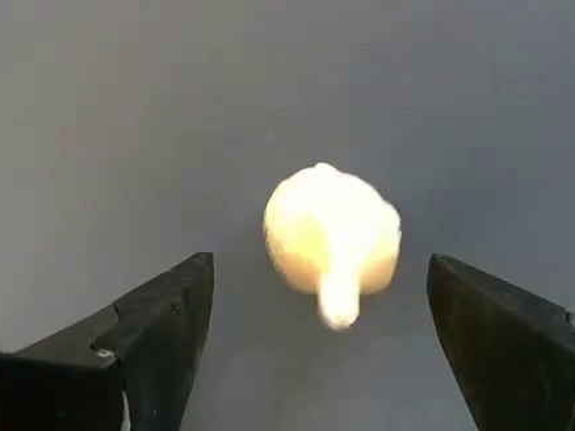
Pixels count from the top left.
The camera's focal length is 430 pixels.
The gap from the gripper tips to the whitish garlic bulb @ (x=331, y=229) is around 0.018 m.
